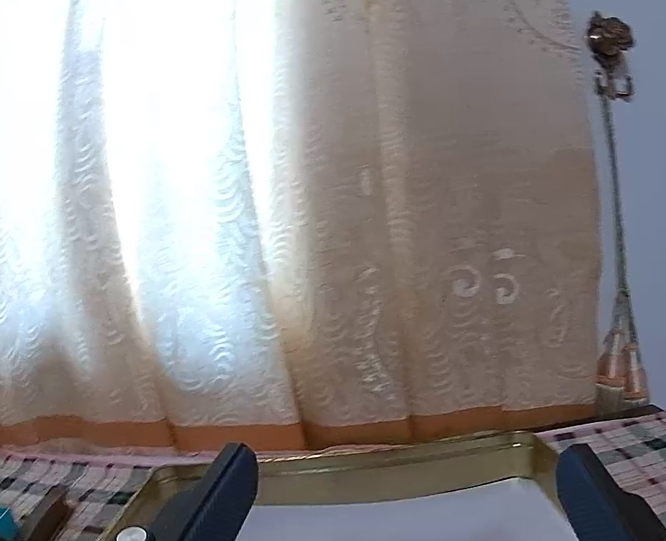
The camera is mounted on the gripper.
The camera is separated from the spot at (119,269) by 0.396m.
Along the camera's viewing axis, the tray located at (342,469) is 0.295m out.
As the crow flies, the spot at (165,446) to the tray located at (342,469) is 0.228m.
